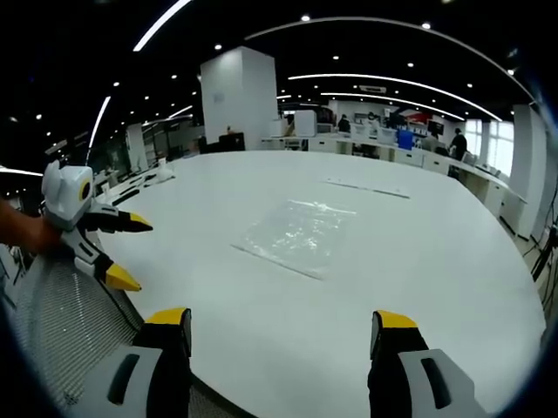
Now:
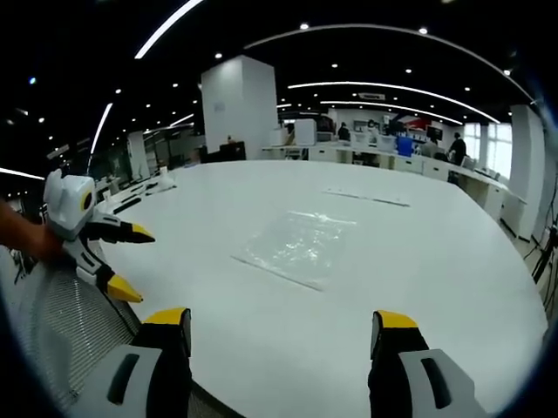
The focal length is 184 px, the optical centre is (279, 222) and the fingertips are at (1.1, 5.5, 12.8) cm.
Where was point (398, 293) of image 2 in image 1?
[398, 286]
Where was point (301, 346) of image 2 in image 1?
[301, 336]
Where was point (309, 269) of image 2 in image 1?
[308, 258]
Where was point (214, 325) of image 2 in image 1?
[213, 314]
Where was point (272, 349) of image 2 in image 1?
[272, 340]
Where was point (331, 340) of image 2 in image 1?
[331, 332]
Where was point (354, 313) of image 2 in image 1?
[353, 304]
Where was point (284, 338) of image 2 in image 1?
[284, 328]
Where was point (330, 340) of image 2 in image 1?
[329, 332]
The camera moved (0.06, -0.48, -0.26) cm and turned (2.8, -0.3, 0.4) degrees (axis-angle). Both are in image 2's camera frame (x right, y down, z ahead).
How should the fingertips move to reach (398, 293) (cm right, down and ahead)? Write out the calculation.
Match in image 1: (398, 286)
Lens distortion: too large to triangulate
Depth by eye ≈ 20.1 cm
Right of the camera ≈ 16.4 cm
Down from the camera ≈ 9.9 cm
From the fingertips = (right, down, depth) - fingertips = (16.4, 9.9, 20.1) - (1.1, 5.5, 12.8) = (15.3, 4.4, 7.3) cm
Is that point where the fingertips would close? no
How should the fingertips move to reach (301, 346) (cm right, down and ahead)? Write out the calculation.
Match in image 1: (301, 336)
Lens distortion: too large to triangulate
Depth by eye ≈ 16.0 cm
Right of the camera ≈ 2.2 cm
Down from the camera ≈ 13.0 cm
From the fingertips = (right, down, depth) - fingertips = (2.2, 13.0, 16.0) - (1.1, 5.5, 12.8) = (1.1, 7.5, 3.2) cm
Is that point where the fingertips would close? no
